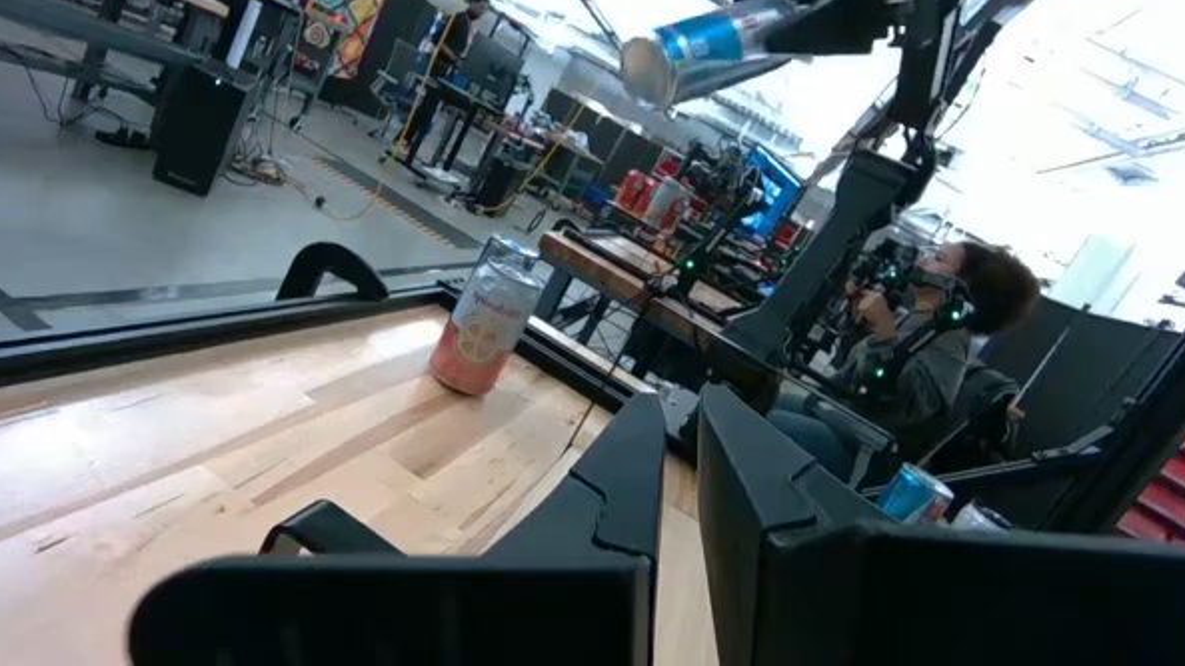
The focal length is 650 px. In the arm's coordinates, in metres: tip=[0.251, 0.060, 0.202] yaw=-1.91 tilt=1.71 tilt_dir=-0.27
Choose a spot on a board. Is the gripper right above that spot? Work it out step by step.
Board: pixel (140, 463)
Going straight down, the gripper lands: below the image
Offset right in the image ≈ -0.176 m
Offset up in the image ≈ 0.214 m
Image right, in the arm's axes = (cos(yaw), sin(yaw)) = (cos(-1.91), sin(-1.91)) = (-0.333, -0.943)
Image up, in the arm's axes = (-sin(yaw), cos(yaw)) = (0.943, -0.333)
Move = offset right × image right + offset up × image up = -0.176 × (-0.333, -0.943) + 0.214 × (0.943, -0.333) = (0.260, 0.095) m
New position = tip + move = (0.251, 0.060) + (0.260, 0.095) = (0.511, 0.155) m
Length of the move = √(0.260² + 0.095²) = 0.277 m
Lined up (within 0.02 m)? 0.277 ≥ 0.02, so no
